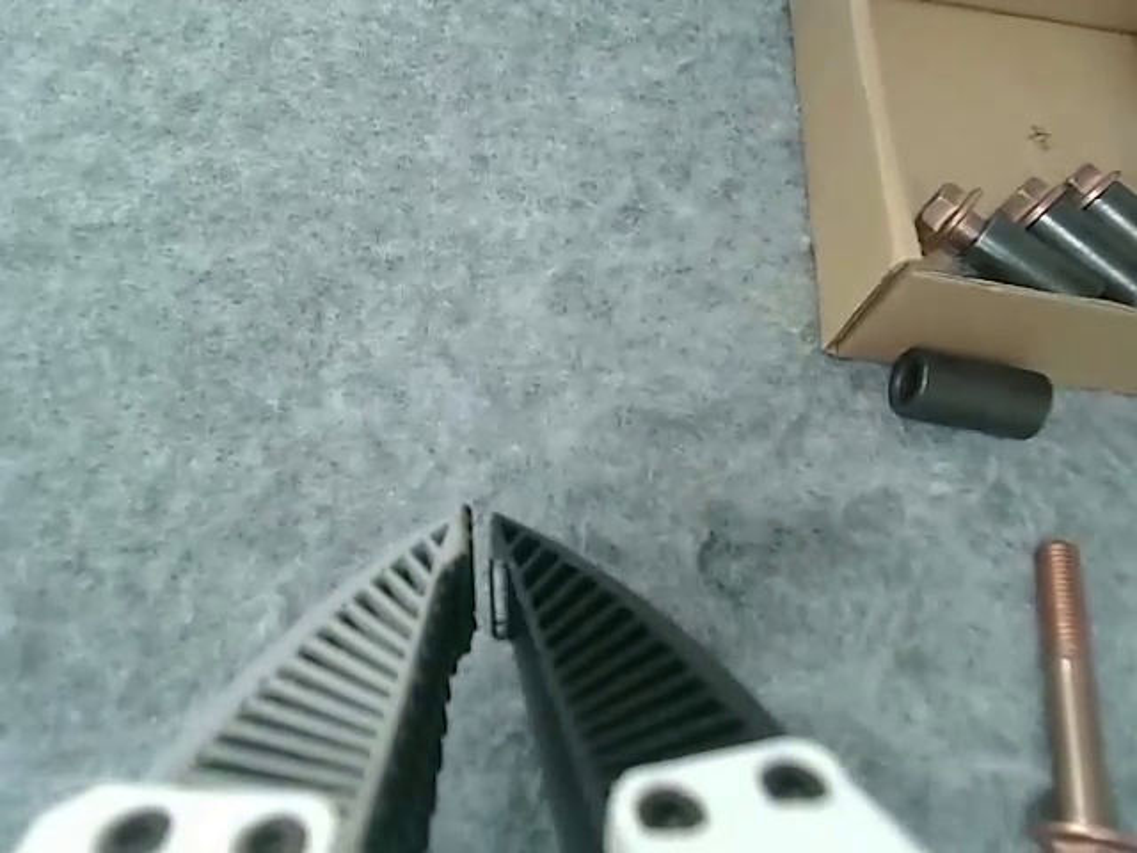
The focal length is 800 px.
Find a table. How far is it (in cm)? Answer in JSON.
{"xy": [267, 212], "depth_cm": 20.6}
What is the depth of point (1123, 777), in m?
0.166
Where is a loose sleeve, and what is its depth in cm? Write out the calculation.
Location: (967, 393)
Endpoints: (962, 428), (976, 358)
Apparent size = √((976 − 962)² + (428 − 358)²) = 71 px
True size ≈ 1.7 cm
Distance from the camera = focal length × true size ÷ apparent size = 800 × 1.7 ÷ 71 = 19.2 cm
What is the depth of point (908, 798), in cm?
15.8
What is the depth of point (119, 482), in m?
0.169
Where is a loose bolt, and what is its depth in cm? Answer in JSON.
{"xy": [1066, 676], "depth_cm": 16.8}
